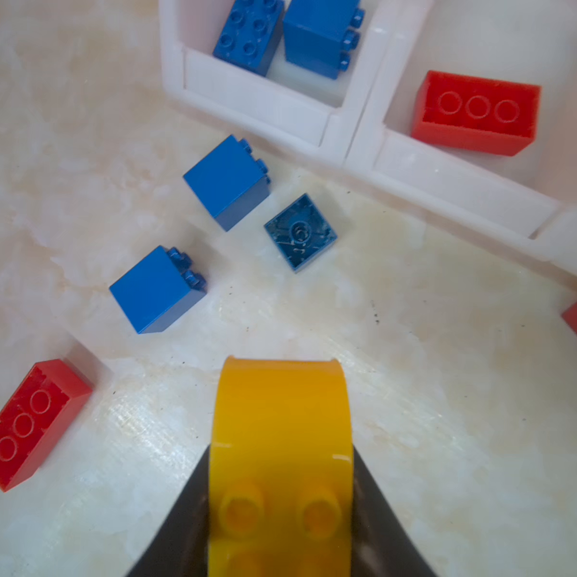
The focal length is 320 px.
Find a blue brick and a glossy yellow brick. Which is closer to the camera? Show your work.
Blue brick: at (230, 181), depth ≈ 19.0 cm
Glossy yellow brick: at (281, 453), depth ≈ 7.0 cm
Depths: 7.0 < 19.0
Closer to the camera: glossy yellow brick
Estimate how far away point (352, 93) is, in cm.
16.0
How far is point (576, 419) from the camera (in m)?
0.191
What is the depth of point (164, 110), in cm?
23.4
